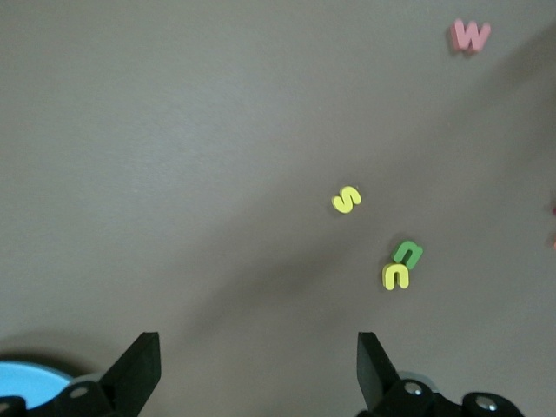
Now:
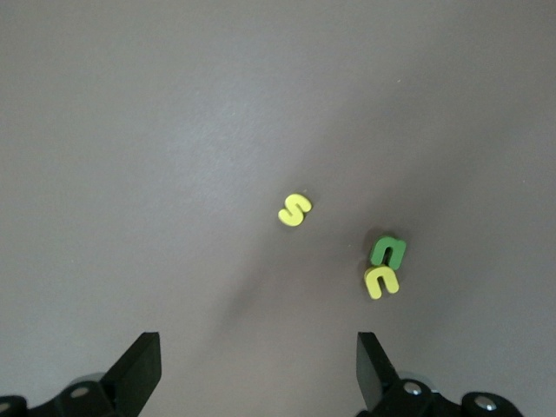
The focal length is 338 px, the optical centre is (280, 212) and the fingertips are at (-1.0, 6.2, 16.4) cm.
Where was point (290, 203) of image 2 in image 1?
[345, 193]
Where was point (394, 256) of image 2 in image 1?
[412, 258]
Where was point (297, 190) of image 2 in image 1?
[352, 184]
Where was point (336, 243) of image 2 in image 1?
[369, 236]
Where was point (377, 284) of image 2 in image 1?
[392, 278]
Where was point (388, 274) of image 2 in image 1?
[403, 272]
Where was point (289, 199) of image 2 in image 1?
[345, 189]
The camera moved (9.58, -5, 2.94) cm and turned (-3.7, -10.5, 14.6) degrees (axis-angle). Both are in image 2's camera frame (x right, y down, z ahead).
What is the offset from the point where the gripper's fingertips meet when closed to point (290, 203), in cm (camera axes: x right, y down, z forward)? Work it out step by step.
Same point in image 1: (345, 193)
Lens distortion: small
Without the rotation = (345, 193) rotated by (3.7, 10.5, -14.6) degrees = (402, 145)
Disparity in x = 402 - 290 = 112 px
Pixels from centre = 402 - 280 = 122 px
Depth = (focal length * move right - pixels from centre * move ahead) / disparity = (338 * 9.58 - 122 * 2.94) / 112 = (3238.04 - 358.68) / 112 = 2879.36 / 112 = 25.7 cm
Right of the camera = (x - centre x) * depth / focal length = (290 - 280) * 25.7 / 338 = 0.8 cm
Down from the camera = (y - centre y) * depth / focal length = (203 - 212) * 25.7 / 338 = -0.7 cm
Offset = (right, down, depth) - fingertips = (0.8, -0.7, 25.7) - (-1.0, 6.2, 16.4) = (1.8, -6.9, 9.3) cm
Between the fingers? no
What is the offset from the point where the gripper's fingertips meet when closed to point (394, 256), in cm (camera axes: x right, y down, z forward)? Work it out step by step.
Same point in image 1: (412, 258)
Lens distortion: small
Without the rotation = (412, 258) rotated by (3.7, 10.5, -14.6) degrees = (494, 193)
Disparity in x = 494 - 394 = 100 px
Pixels from centre = 494 - 280 = 214 px
Depth = (focal length * move right - pixels from centre * move ahead) / disparity = (338 * 9.58 - 214 * 2.94) / 100 = (3238.04 - 629.16) / 100 = 2608.88 / 100 = 26.1 cm
Right of the camera = (x - centre x) * depth / focal length = (394 - 280) * 26.1 / 338 = 8.8 cm
Down from the camera = (y - centre y) * depth / focal length = (256 - 212) * 26.1 / 338 = 3.4 cm
Offset = (right, down, depth) - fingertips = (8.8, 3.4, 26.1) - (-1.0, 6.2, 16.4) = (9.8, -2.8, 9.7) cm
Between the fingers? no
